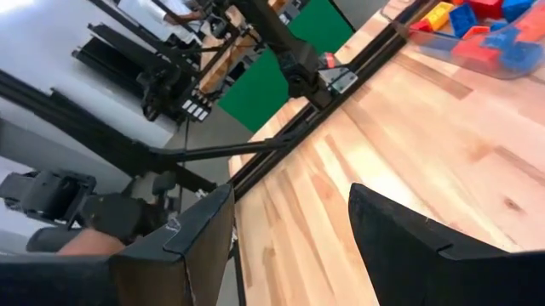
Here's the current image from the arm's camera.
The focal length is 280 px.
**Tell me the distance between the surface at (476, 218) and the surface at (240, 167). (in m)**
0.589 m

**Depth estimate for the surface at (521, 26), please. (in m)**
0.365 m

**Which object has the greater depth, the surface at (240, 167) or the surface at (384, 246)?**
the surface at (240, 167)

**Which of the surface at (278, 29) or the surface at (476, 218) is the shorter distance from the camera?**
the surface at (476, 218)

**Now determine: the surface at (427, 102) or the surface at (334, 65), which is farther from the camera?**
the surface at (334, 65)

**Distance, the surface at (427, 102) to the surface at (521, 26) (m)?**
0.148 m

